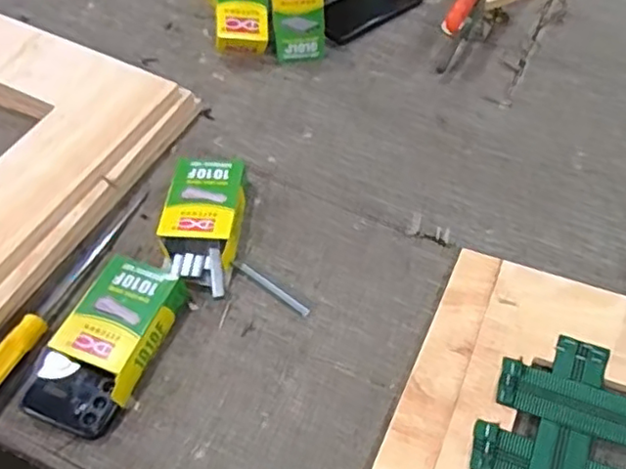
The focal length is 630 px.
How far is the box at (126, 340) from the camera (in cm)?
59.4
